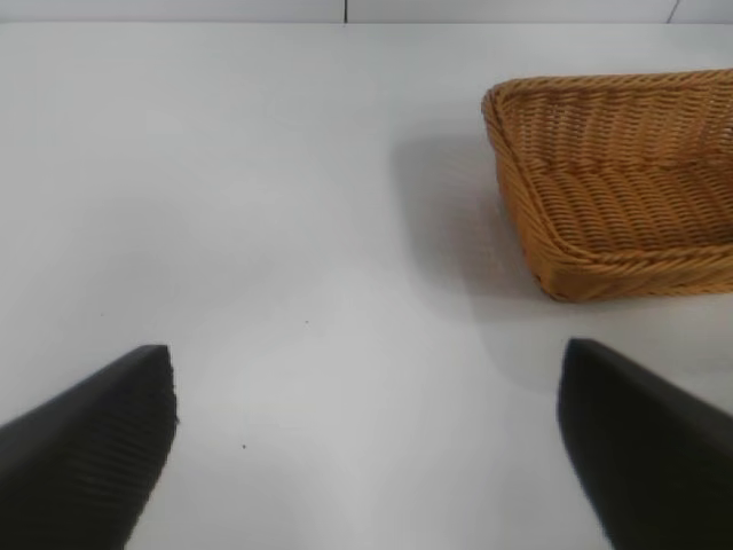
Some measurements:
<question>how far away is the surface at (423, 31) from the camera in this shot
(in inches)</question>
<answer>Looks like 26.3in.</answer>
<question>how far away is the surface at (223, 429) from the camera in this shot
(in inches)</question>
<answer>Looks like 14.5in.</answer>
<question>how far away is the surface at (211, 433) from the camera in this shot
(in inches)</question>
<answer>Looks like 14.4in.</answer>
<question>how far away is the surface at (30, 464) from the camera in this shot
(in inches)</question>
<answer>Looks like 3.0in.</answer>
<question>how far away is the surface at (194, 461) from the camera in this shot
(in inches)</question>
<answer>Looks like 13.9in.</answer>
<question>how far away is the surface at (292, 476) from the camera in this shot
(in inches)</question>
<answer>Looks like 13.8in.</answer>
